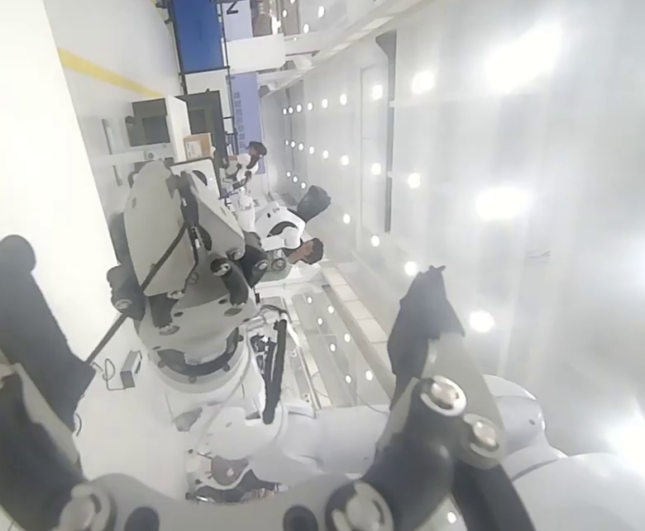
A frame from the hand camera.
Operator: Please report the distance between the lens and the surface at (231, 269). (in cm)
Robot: Maybe 18.0 cm.
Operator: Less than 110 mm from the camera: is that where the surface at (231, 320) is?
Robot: nope
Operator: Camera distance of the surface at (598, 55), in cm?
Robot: 396.6 cm from the camera.
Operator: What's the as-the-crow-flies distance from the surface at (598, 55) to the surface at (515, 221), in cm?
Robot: 161.2 cm or so.
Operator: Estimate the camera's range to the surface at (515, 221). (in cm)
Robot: 476.5 cm from the camera.
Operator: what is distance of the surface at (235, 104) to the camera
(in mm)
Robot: Somewhere near 5728 mm.
